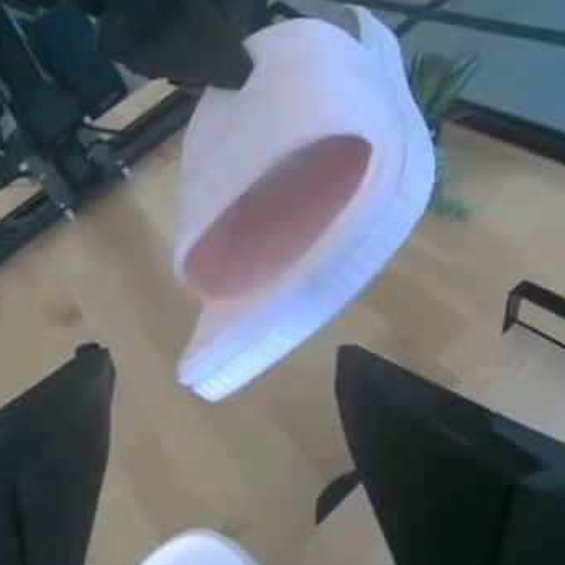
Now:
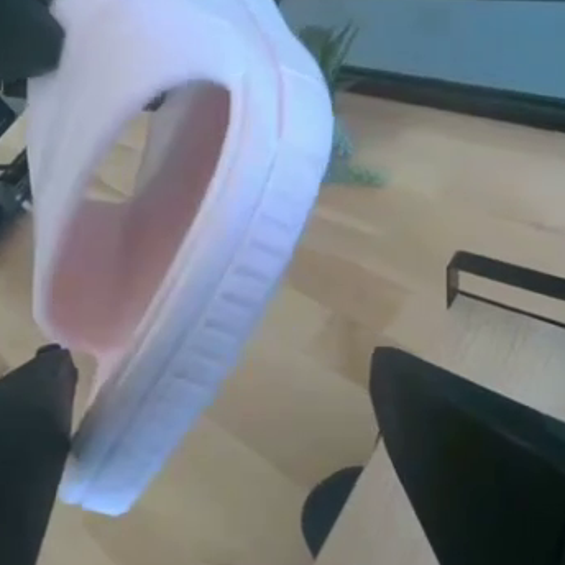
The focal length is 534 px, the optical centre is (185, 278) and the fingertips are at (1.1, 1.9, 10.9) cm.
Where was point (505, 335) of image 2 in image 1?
[552, 370]
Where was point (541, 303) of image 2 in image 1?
out of view
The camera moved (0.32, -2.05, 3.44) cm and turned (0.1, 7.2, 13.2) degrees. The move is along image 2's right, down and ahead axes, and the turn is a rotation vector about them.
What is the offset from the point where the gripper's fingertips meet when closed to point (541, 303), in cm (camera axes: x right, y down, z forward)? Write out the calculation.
In image 1: out of view, so can't triangulate
Estimated depth ≈ 23.2 cm
Right of the camera ≈ 15.7 cm
Down from the camera ≈ 1.1 cm
From the fingertips = (right, down, depth) − fingertips = (15.7, 1.1, 23.2) − (1.1, 1.9, 10.9) = (14.6, -0.8, 12.3) cm
Between the fingers? no
